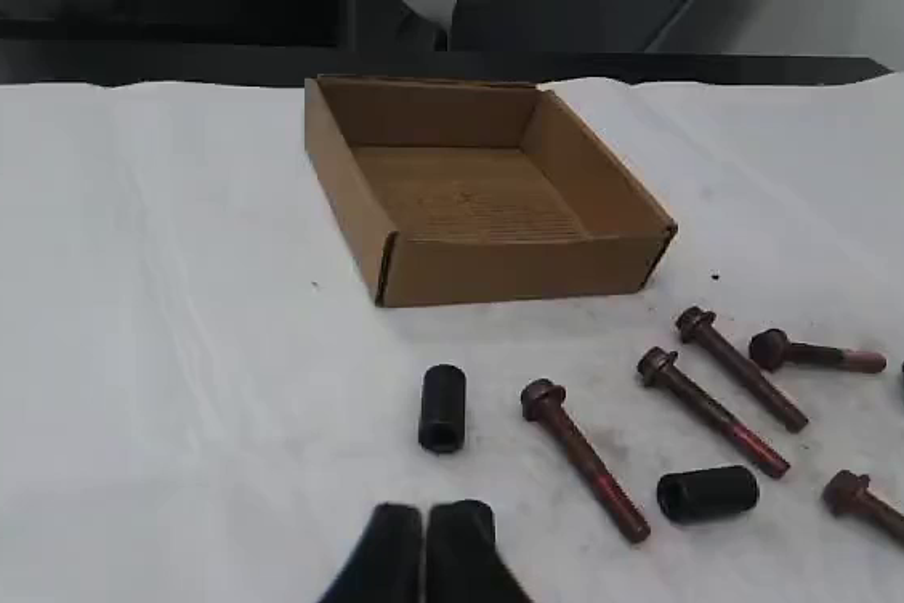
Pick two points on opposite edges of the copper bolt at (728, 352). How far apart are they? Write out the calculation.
Actual size ~ 7.1 cm
Edges: (683, 315), (807, 418)
Apparent size = sqrt((807 - 683)**2 + (418 - 315)**2) = 161 px
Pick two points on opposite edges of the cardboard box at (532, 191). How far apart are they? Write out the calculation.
Actual size ~ 16.7 cm
Edges: (326, 191), (646, 191)
Apparent size = 646 - 326 = 320 px
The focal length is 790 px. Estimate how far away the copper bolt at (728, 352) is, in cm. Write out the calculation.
Distance = focal length * actual size / apparent size = 790 * 7.1 / 161 = 34.8 cm
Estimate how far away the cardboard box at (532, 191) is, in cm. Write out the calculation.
Distance = focal length * actual size / apparent size = 790 * 16.7 / 320 = 41.2 cm
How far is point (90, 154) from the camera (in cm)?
40.7
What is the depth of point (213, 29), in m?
2.229
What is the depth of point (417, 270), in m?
0.351
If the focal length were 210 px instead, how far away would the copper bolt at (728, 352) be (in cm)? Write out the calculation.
Distance = focal length * actual size / apparent size = 210 * 7.1 / 161 = 9.3 cm
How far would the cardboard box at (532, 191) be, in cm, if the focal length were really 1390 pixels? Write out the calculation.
Distance = focal length * actual size / apparent size = 1390 * 16.7 / 320 = 72.5 cm
